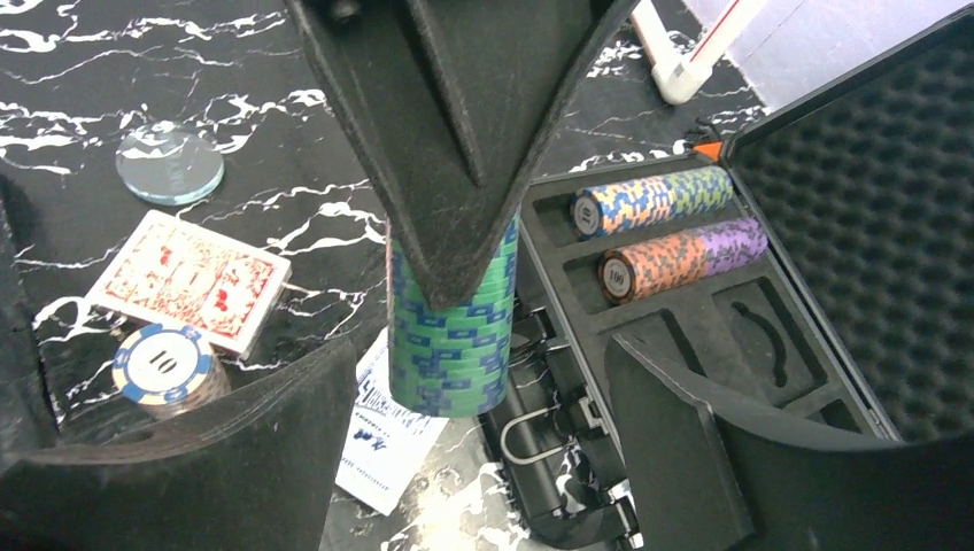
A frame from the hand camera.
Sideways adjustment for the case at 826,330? Something like 10.6 in right.
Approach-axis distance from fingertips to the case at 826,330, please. 5.1 in.
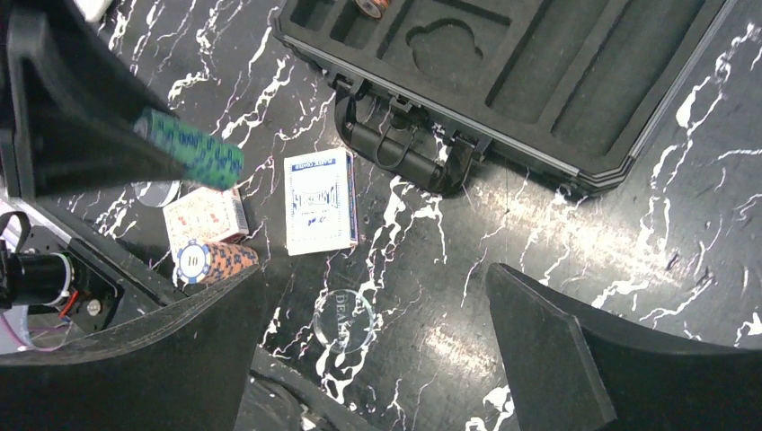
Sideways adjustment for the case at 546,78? Something like 5.3 in right.
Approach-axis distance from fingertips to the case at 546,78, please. 7.3 in.
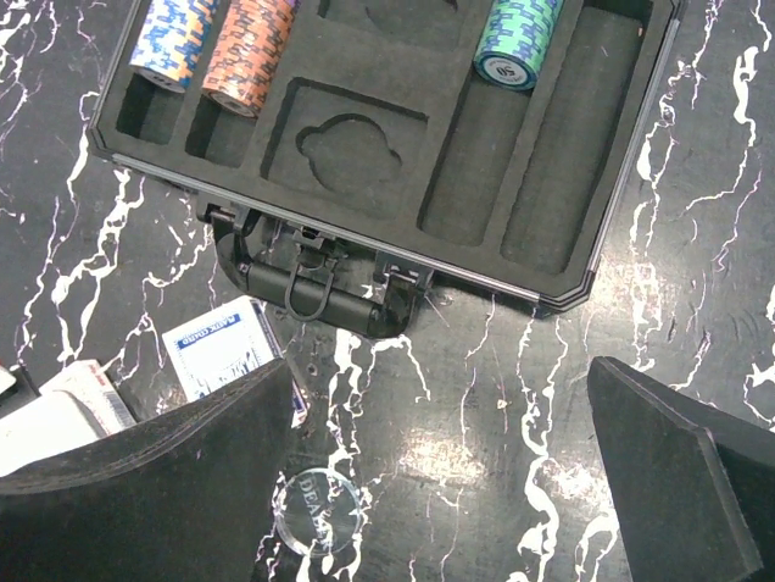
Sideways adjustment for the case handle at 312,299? Something like 3.1 in left.
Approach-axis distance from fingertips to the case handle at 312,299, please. 5.5 in.
